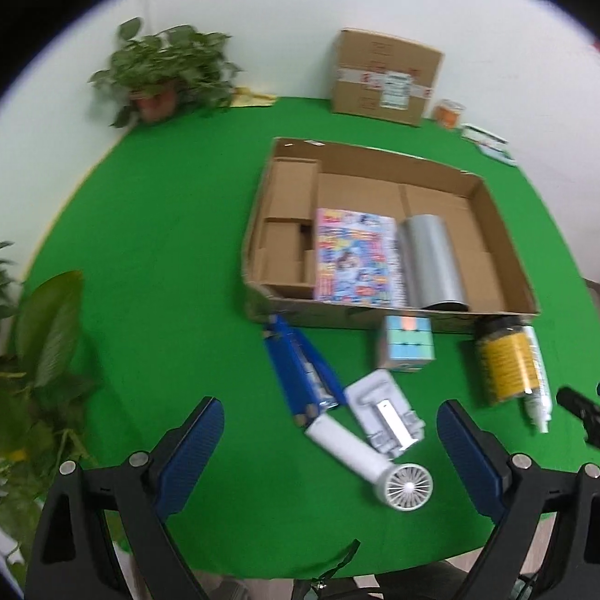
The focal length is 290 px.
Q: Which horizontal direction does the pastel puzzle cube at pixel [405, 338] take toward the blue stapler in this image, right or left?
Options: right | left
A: left
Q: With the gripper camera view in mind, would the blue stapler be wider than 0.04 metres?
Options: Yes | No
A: Yes
